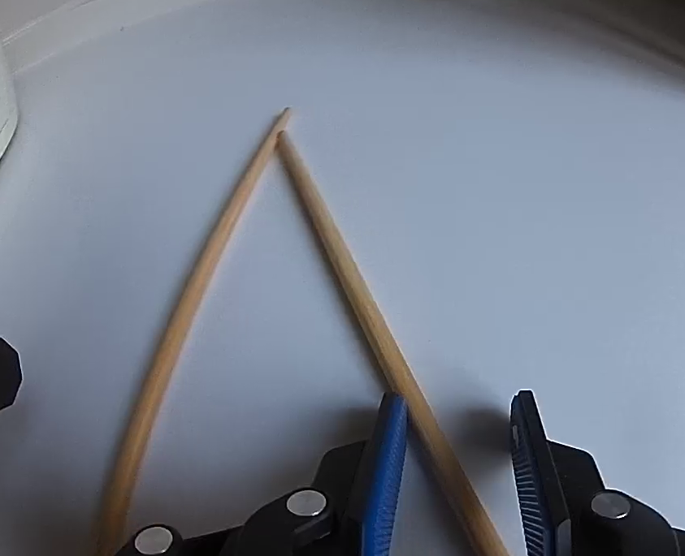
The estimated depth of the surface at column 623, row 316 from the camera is 5 in.
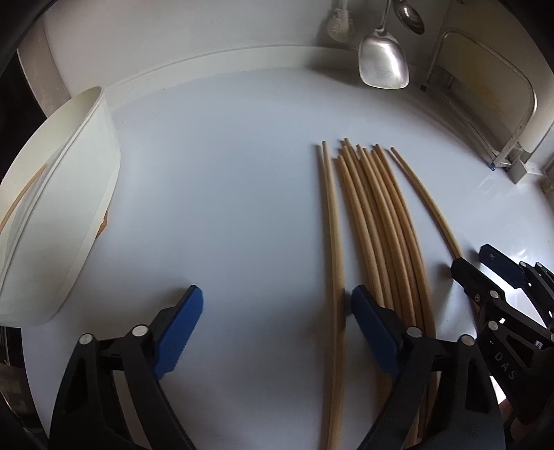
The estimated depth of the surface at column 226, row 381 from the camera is 4 in.
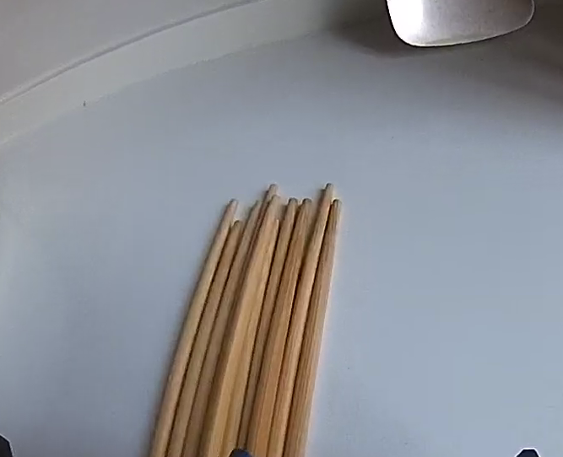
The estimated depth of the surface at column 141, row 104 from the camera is 16 in.
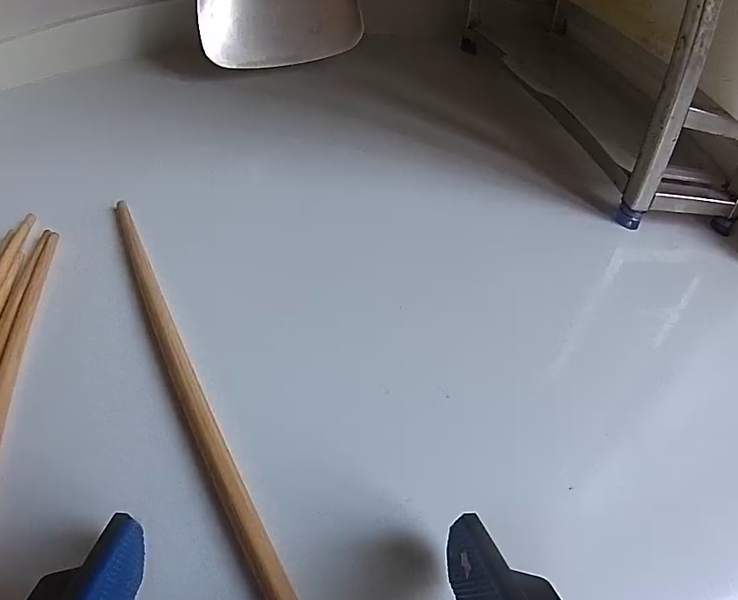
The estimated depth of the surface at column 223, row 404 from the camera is 6 in.
